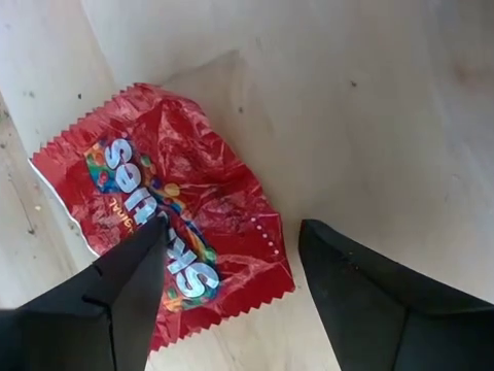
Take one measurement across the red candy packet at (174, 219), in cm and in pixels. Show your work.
Physical size ≈ 7.6 cm
Endpoints: (102, 107), (237, 315)
Size in pixels = √((237 − 102)² + (315 − 107)²) = 248 px
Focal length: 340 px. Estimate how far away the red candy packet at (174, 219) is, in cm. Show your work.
Depth = focal length × physical size ÷ size in pixels = 340 × 7.6 ÷ 248 = 10.4 cm
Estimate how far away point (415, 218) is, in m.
0.086
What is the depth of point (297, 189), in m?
0.092
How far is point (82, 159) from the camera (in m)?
0.104
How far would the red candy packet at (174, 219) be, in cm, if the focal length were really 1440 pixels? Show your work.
Depth = focal length × physical size ÷ size in pixels = 1440 × 7.6 ÷ 248 = 44.1 cm
